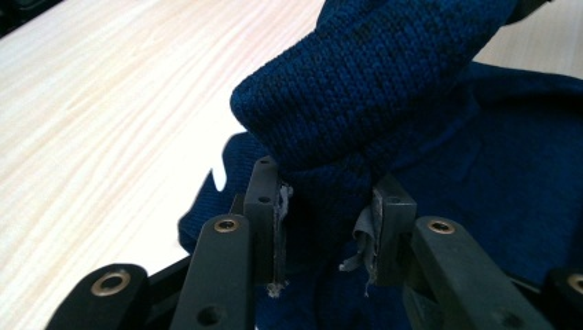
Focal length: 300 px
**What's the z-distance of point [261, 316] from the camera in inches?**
5

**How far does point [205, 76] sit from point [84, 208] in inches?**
5

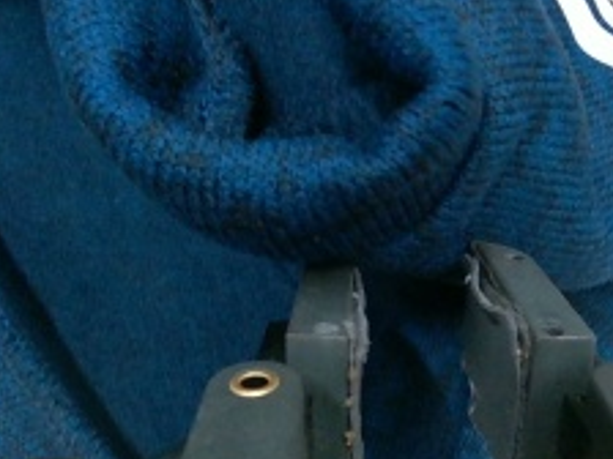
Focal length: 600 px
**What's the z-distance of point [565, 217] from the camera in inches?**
4

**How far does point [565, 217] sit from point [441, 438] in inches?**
2

